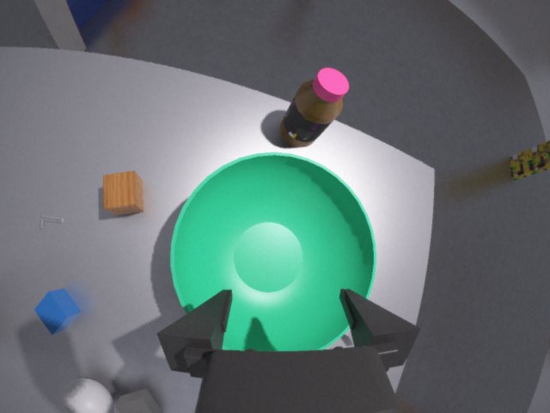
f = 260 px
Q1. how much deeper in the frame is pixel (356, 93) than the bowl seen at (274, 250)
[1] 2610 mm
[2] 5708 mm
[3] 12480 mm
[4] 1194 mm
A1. [4] 1194 mm

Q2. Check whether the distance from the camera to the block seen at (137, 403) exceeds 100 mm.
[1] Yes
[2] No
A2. [1] Yes

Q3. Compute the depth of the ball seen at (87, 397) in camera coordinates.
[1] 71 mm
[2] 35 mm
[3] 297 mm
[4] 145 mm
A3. [4] 145 mm

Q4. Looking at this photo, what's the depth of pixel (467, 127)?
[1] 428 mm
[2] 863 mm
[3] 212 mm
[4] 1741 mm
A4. [4] 1741 mm

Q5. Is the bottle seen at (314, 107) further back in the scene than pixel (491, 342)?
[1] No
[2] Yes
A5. [1] No

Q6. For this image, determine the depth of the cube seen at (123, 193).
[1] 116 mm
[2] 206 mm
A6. [2] 206 mm

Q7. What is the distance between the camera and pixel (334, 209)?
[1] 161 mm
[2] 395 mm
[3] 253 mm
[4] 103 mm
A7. [3] 253 mm

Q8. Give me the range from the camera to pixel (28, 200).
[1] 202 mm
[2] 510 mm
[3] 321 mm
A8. [1] 202 mm

